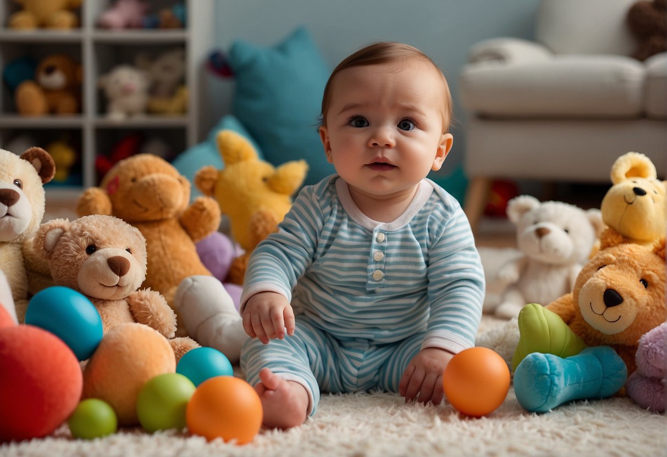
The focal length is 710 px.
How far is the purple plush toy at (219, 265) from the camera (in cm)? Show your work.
Opposite edges: (196, 244), (239, 302)
Actual size ≈ 12.7 cm
Size in pixels = √((239 - 196)² + (302 - 244)²) = 72 px
Depth = focal length × actual size / size in pixels = 710 × 12.7 / 72 = 125.2 cm
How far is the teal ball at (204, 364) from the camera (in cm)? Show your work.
Opposite edges: (177, 373), (227, 357)
Actual size ≈ 5.5 cm
Size in pixels = √((227 - 177)² + (373 - 357)²) = 52 px
Depth = focal length × actual size / size in pixels = 710 × 5.5 / 52 = 75.1 cm
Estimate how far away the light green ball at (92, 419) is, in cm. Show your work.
Opposite edges: (68, 421), (117, 421)
Actual size ≈ 4.4 cm
Size in pixels = 117 - 68 = 49 px
Depth = focal length × actual size / size in pixels = 710 × 4.4 / 49 = 63.8 cm
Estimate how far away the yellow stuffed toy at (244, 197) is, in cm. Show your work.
Opposite edges: (301, 159), (233, 283)
Actual size ≈ 27.7 cm
Size in pixels = √((301 - 233)² + (283 - 159)²) = 141 px
Depth = focal length × actual size / size in pixels = 710 × 27.7 / 141 = 139.5 cm
